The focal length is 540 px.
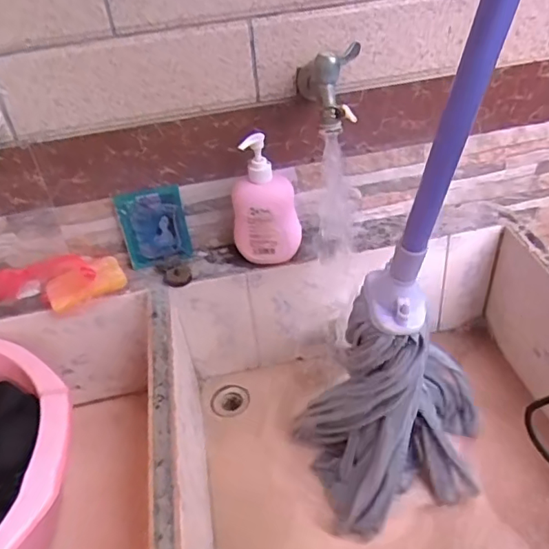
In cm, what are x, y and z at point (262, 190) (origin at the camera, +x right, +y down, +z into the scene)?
(-1.7, -11.2, 71.9)

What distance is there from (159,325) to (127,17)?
367mm

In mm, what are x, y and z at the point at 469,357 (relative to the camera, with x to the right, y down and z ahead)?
(319, 136, 894)

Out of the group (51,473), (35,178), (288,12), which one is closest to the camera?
(51,473)

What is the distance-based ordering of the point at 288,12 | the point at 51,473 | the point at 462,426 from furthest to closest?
the point at 462,426, the point at 288,12, the point at 51,473

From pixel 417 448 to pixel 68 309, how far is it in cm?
51.0

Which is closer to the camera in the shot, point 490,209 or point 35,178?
point 35,178

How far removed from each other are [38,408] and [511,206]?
2.527 feet

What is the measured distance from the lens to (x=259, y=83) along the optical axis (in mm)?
679

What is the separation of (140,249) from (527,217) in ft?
2.121

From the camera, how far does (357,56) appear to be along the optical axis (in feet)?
2.211

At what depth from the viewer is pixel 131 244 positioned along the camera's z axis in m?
0.784

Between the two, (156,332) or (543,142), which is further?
(543,142)

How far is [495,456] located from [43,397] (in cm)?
58.2

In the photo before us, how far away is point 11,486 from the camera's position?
1.930ft

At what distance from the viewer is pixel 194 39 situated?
2.059 feet

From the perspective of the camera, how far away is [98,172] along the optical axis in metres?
0.714

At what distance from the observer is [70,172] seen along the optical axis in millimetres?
708

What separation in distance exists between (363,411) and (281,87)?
0.417 meters

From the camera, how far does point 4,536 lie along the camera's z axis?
0.526 m

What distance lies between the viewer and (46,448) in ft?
1.936

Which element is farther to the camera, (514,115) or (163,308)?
(514,115)

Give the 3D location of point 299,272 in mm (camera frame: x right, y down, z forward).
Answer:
(37, -3, 792)
